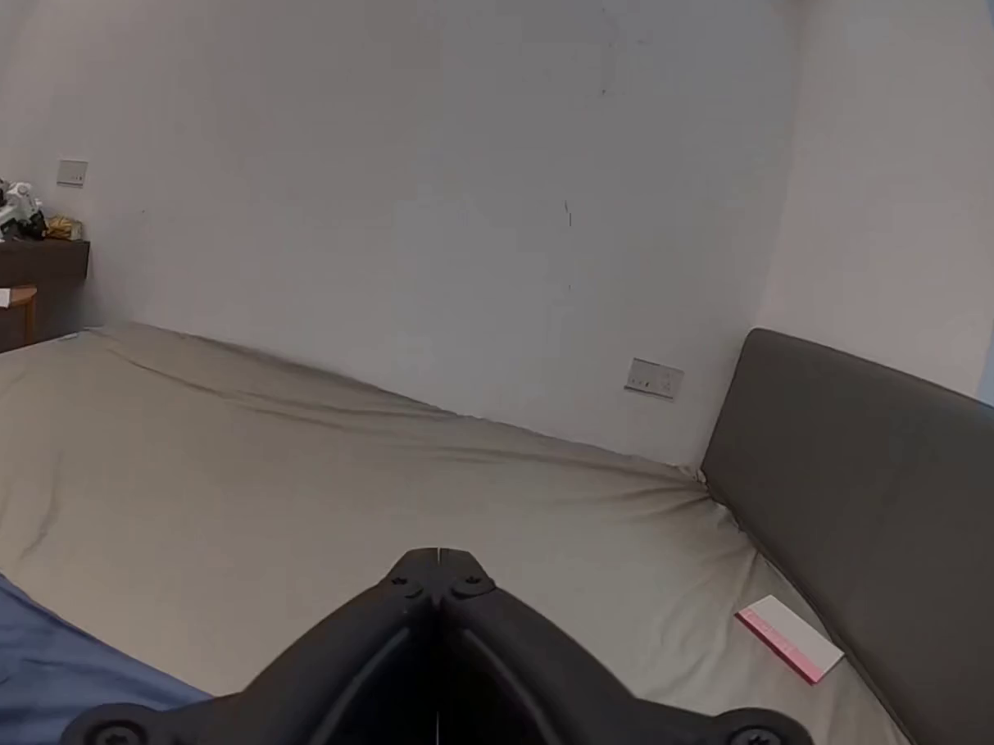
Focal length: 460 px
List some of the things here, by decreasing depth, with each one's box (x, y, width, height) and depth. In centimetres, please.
- white wall socket: [624, 358, 59, 42], 132.2 cm
- white wall socket: [56, 159, 32, 28], 132.0 cm

